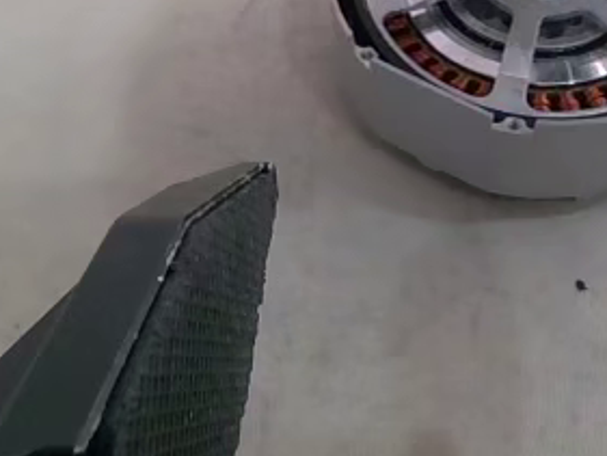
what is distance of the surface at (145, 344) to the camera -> around 7.0 centimetres
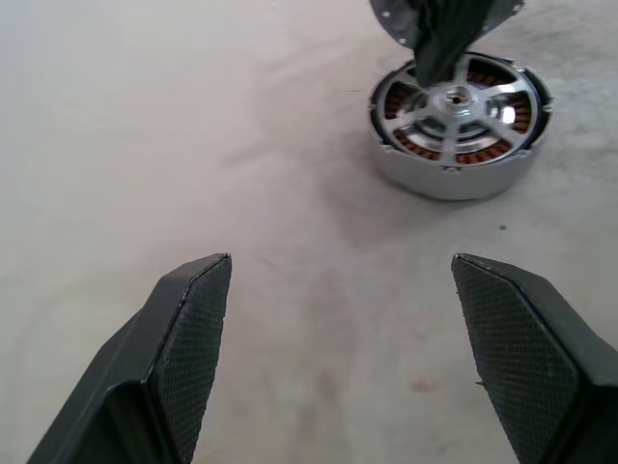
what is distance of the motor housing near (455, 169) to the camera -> around 16.2 centimetres
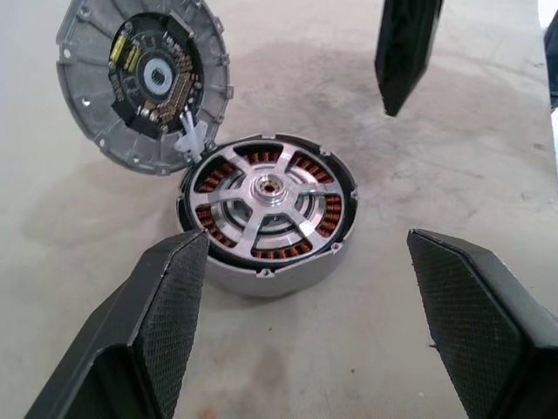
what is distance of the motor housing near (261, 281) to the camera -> around 13.1 centimetres
